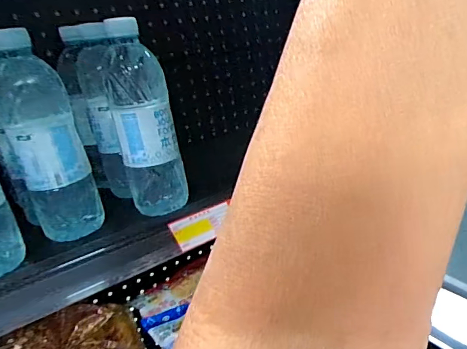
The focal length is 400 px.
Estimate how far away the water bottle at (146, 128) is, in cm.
46.0
